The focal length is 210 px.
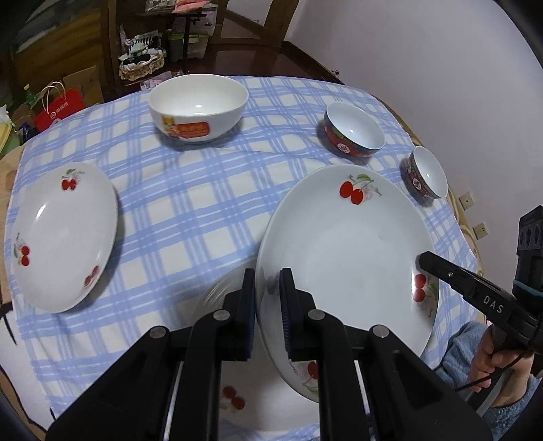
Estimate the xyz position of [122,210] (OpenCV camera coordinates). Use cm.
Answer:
(-17.0, -1.3, 19.8)

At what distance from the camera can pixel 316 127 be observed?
0.33m

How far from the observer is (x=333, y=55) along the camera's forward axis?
4.051 ft

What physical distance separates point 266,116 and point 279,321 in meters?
0.30

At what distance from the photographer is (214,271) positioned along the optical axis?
0.20 meters

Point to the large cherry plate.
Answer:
(343, 244)

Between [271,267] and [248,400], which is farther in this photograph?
[248,400]

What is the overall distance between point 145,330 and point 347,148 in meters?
0.34

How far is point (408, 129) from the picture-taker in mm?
499

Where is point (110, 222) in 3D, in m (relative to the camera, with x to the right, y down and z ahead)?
(-0.165, 0.002, 0.173)

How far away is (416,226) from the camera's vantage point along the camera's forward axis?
6.76 inches

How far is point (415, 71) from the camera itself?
0.78m

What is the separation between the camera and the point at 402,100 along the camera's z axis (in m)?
0.96

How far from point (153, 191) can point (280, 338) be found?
0.20 metres

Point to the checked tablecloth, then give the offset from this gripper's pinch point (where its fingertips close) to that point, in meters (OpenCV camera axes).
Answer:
(190,210), offset (-0.085, -0.046, 0.086)

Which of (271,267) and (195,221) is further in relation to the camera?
(195,221)

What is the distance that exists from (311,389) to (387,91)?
5.073 ft

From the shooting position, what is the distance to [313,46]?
1.34 m

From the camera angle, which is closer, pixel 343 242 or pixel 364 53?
pixel 343 242

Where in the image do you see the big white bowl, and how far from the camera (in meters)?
[199, 107], 0.270 meters
